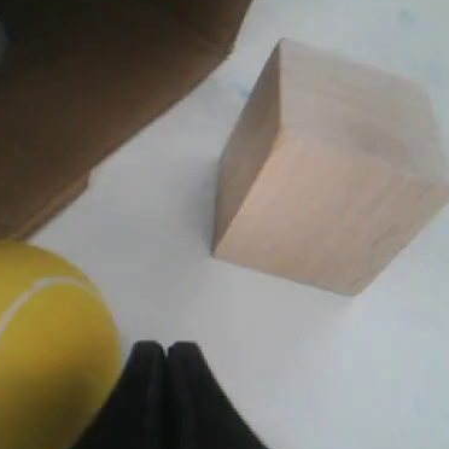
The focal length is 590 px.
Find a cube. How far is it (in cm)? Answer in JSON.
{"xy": [334, 174], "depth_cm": 18.7}
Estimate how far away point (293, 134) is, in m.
0.182
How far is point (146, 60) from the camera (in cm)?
29.0
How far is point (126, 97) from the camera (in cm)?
26.8
